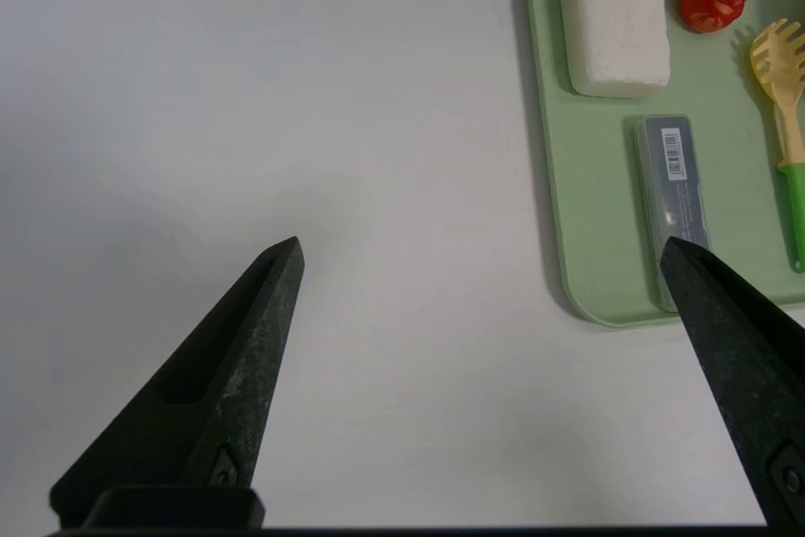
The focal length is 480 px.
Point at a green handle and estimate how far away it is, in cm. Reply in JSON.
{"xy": [796, 172], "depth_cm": 32.7}
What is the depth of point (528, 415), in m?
0.29
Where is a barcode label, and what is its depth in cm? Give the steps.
Position in the image: (670, 133)
Opposite edges: (670, 128), (677, 180)
Size in pixels = √((677 - 670)² + (180 - 128)²) = 52 px
True size ≈ 3.4 cm
Distance from the camera = focal length · true size / size in pixels = 480 · 3.4 / 52 = 31.4 cm
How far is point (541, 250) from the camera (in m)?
0.30
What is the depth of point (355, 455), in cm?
26.5
